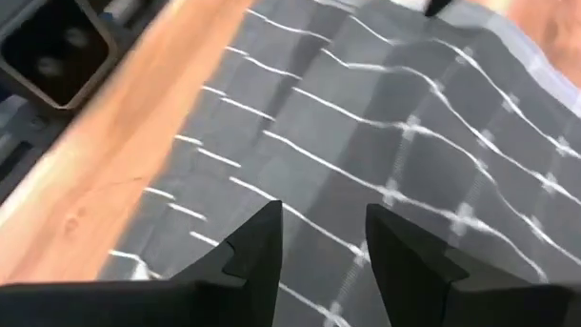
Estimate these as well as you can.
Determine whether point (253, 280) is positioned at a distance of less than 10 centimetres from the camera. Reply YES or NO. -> YES.
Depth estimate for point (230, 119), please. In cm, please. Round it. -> 17 centimetres.
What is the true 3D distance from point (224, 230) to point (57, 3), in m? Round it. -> 0.12 metres.
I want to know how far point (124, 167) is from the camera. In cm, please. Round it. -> 15 centimetres.
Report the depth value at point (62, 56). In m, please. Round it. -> 0.14 metres.
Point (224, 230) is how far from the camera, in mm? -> 147 millimetres.
